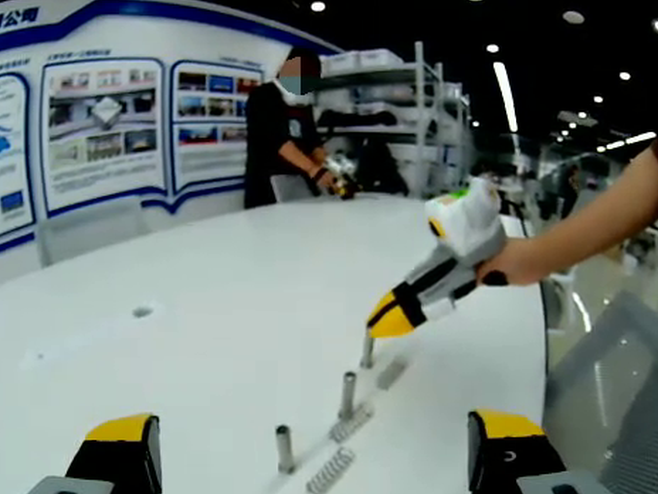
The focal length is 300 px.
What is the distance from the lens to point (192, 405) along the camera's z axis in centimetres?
27.1

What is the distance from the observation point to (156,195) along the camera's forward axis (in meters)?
2.003

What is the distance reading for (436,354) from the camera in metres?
0.374

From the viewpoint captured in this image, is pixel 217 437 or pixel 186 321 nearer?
pixel 217 437

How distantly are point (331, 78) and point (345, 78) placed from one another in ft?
0.448

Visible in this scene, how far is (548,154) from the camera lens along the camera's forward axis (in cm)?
366.0

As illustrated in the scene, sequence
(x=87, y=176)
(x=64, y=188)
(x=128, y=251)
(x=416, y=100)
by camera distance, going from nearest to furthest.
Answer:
1. (x=128, y=251)
2. (x=64, y=188)
3. (x=87, y=176)
4. (x=416, y=100)

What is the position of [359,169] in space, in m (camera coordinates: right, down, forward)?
(0.259, -0.651, 2.465)

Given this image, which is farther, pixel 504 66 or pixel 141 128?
pixel 504 66

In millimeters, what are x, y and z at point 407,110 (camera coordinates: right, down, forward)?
(714, -1238, 2449)

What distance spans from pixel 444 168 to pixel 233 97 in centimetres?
237.6

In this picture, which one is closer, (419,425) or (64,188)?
(419,425)

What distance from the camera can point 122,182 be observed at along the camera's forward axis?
5.724 ft

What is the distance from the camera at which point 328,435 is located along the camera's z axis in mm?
249

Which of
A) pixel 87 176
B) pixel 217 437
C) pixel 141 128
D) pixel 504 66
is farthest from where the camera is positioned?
pixel 504 66

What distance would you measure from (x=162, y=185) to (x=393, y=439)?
2327mm

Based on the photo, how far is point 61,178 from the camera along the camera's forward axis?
134.5 centimetres

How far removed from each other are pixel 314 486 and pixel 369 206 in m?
1.358

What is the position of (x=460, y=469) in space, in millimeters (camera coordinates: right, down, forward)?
(126, 198, 200)

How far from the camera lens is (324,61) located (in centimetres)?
258.0

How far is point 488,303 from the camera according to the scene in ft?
1.694

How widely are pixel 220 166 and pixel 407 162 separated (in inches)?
67.12

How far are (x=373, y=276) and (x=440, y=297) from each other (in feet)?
1.127
